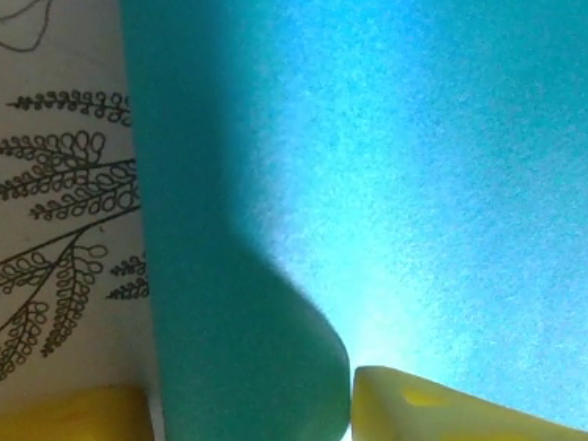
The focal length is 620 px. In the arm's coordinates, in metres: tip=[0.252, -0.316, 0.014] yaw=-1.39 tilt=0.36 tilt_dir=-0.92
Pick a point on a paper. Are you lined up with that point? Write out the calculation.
Paper: at (399, 81)
Spot straight below the gripper: (242, 400)
Error right in the image ~ 0.022 m
Error up in the image ~ 0.048 m
Image right, in the arm's axes = (cos(yaw), sin(yaw)) = (cos(-1.39), sin(-1.39)) = (0.180, -0.984)
Image up, in the arm's axes = (-sin(yaw), cos(yaw)) = (0.984, 0.180)
Move = error right * image right + error up * image up = 0.022 * (0.180, -0.984) + 0.048 * (0.984, 0.180) = (0.051, -0.013) m
Target = tip + move = (0.252, -0.316) + (0.051, -0.013) = (0.303, -0.329) m
Length of the move = sqrt(0.051**2 + (-0.013)**2) = 0.053 m
Lined up (within 0.02 m)? 0.053 >= 0.02, so no
